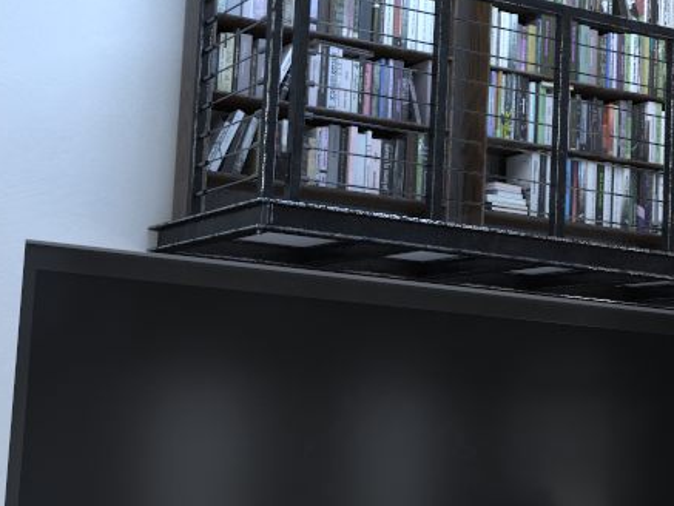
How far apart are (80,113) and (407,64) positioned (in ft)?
4.45

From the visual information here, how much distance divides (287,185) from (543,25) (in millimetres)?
1822

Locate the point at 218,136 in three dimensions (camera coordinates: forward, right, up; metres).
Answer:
(4.94, -0.43, 0.42)

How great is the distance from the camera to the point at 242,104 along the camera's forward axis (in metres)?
5.06

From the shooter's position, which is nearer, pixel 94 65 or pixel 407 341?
pixel 94 65

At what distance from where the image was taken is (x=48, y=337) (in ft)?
16.2

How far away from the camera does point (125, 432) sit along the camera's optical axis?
5059 millimetres

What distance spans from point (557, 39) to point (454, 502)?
6.57 feet

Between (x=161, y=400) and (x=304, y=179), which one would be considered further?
(x=161, y=400)

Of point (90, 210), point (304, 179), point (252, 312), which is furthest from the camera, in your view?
point (252, 312)

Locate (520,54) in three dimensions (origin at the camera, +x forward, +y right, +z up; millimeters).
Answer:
(5598, 737, 801)

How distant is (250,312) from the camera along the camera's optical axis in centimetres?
535

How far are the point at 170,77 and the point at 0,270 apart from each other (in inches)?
39.0

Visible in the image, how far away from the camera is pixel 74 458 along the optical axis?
4.96m

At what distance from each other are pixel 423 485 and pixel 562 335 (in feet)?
3.13

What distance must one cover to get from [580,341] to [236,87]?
208cm

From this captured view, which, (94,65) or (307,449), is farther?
(307,449)

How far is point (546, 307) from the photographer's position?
19.8ft

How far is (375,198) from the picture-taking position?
17.2 feet

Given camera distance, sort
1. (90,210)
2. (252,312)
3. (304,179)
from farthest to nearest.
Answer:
(252,312) → (90,210) → (304,179)

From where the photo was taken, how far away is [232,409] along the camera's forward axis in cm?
528

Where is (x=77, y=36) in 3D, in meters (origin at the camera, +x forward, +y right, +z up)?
(4.97, -0.95, 0.80)

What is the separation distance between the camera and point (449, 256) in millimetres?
5335
